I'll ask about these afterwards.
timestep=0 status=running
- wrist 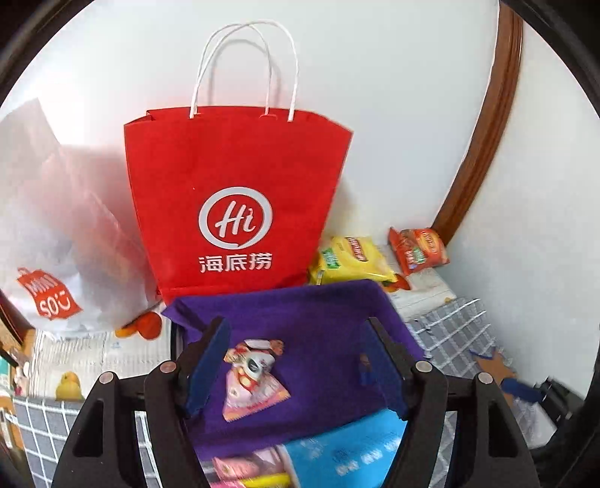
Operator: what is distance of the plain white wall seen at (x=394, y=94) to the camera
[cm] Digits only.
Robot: 29.0
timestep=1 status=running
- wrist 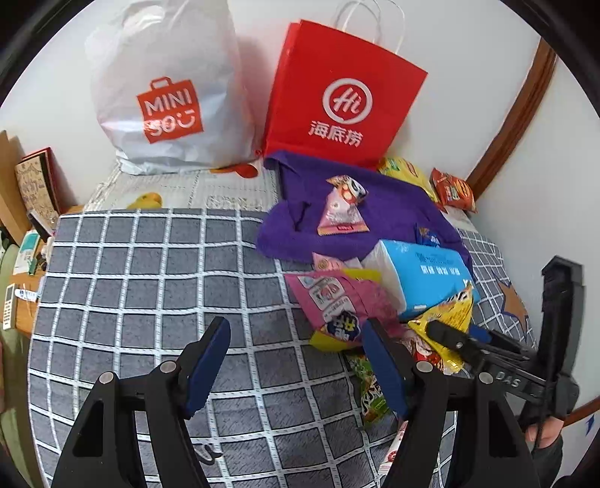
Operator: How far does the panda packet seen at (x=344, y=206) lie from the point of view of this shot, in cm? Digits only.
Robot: 29.0
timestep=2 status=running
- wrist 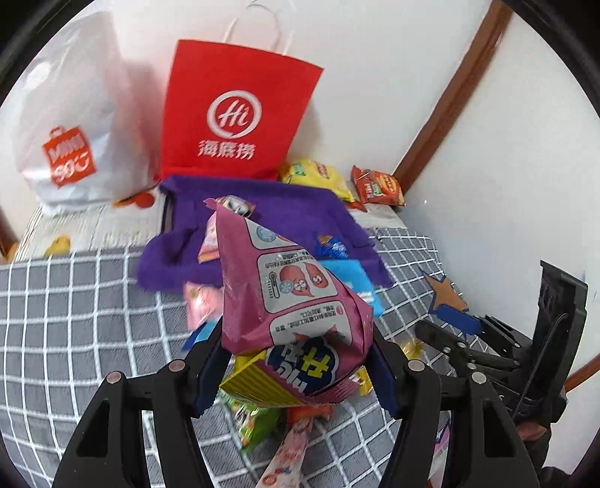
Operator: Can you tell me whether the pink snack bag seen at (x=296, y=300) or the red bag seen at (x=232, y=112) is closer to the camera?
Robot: pink snack bag
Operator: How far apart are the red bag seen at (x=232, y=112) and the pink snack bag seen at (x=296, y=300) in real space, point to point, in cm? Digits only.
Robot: 34.0
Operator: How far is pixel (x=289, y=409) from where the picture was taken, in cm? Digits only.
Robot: 17.4
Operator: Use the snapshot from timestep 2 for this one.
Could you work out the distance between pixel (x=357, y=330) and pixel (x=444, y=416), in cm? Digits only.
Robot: 33.9
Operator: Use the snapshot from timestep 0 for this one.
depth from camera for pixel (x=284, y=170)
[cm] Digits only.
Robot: 22.5
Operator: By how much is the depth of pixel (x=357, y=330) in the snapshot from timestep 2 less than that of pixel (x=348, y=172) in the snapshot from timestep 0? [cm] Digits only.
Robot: 29.8
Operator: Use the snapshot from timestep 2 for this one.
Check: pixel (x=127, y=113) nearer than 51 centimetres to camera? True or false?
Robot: True
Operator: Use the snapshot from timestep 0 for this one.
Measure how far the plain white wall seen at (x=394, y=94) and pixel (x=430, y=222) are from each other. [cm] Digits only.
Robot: 40.9
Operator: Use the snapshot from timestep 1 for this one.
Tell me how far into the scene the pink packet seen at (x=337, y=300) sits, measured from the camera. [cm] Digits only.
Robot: 18.2
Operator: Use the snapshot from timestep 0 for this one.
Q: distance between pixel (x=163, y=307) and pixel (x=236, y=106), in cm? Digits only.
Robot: 31.3
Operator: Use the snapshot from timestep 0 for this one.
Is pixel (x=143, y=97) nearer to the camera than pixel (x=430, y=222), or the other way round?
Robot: pixel (x=143, y=97)
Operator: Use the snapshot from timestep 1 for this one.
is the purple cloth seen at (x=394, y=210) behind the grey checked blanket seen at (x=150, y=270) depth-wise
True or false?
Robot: True
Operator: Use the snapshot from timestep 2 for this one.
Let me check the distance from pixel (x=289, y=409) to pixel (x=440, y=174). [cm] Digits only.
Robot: 72.8
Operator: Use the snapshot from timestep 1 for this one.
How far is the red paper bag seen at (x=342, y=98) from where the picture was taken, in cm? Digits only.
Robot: 29.8
